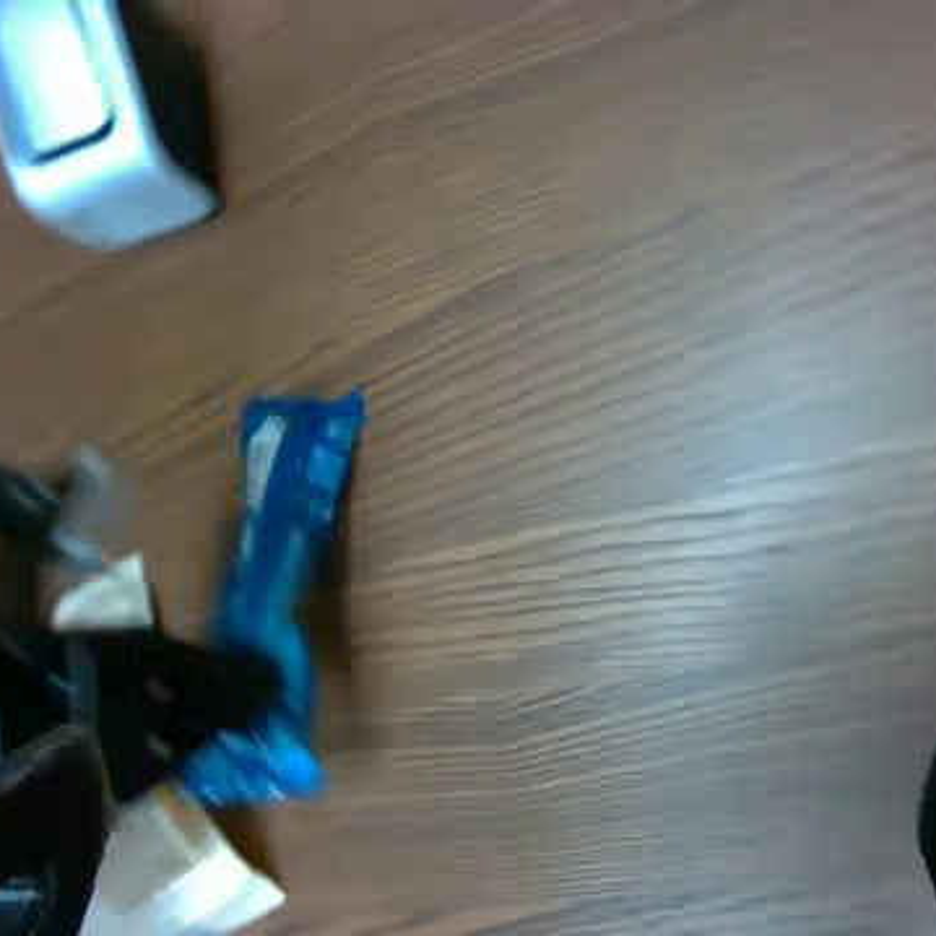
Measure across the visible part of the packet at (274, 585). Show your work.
Physical span ≈ 19.2 cm
Endpoints: (249, 801), (297, 398)
Span in pixels = √((297 - 249)² + (801 - 398)²) = 406 px
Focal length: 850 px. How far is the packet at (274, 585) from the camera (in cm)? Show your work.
Distance = focal length × physical span / span in pixels = 850 × 19.2 / 406 = 40.2 cm
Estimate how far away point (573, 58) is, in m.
0.390
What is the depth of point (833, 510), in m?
0.338
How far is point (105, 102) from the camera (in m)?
0.409
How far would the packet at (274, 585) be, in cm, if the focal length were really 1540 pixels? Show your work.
Distance = focal length × physical span / span in pixels = 1540 × 19.2 / 406 = 72.8 cm
